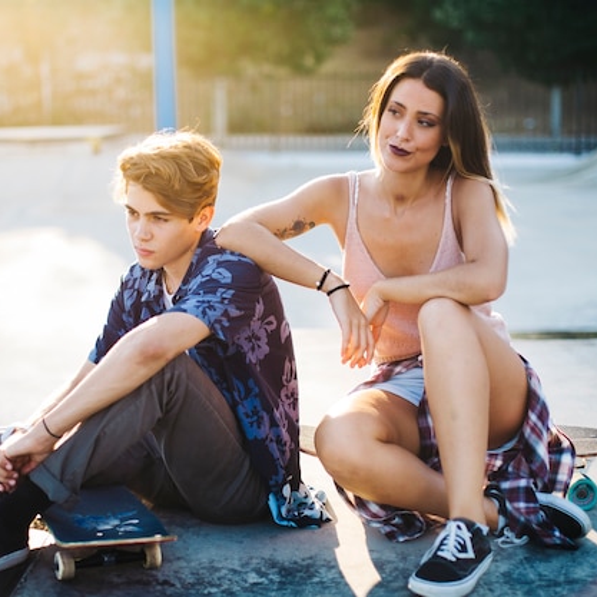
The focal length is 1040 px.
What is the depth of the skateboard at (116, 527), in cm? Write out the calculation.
Endpoints: (55, 553), (175, 538)
True size ≈ 29.2 cm
Apparent size = sqrt((175 - 55)^2 + (553 - 538)^2) = 121 px
Distance = focal length * true size / apparent size = 1040 * 29.2 / 121 = 251.0 cm
